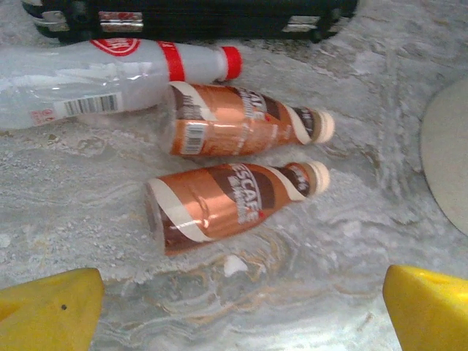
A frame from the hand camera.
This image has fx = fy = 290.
Question: After applying np.flipud to the image, which would appear higher, the red cap @ [232, 54] or the orange-brown bottle @ [197, 208]?
Answer: the orange-brown bottle

Question: Working up from the photo's lower edge, would the red cap @ [232, 54] be met sooner than the orange-brown bottle @ [197, 208]?
Answer: no

Question: If one sentence says the black case @ [69, 21] is not left of centre and another says the black case @ [69, 21] is not right of centre, which sentence is wrong, the second or the first?
Answer: the first

